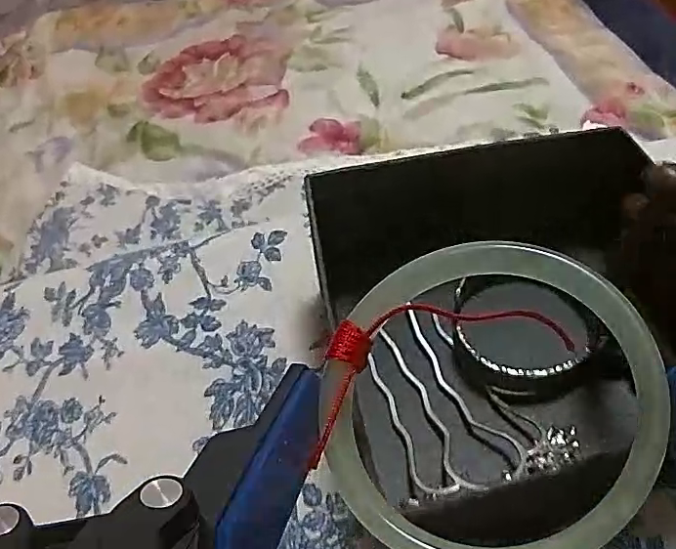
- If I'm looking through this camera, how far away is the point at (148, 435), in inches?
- 8.4 in
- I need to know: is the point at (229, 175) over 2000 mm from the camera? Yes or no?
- no
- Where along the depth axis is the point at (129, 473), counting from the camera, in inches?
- 8.0 in
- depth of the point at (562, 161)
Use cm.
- 21.9 cm
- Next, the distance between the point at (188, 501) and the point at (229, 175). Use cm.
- 69.5 cm
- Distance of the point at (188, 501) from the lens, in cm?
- 8.0 cm
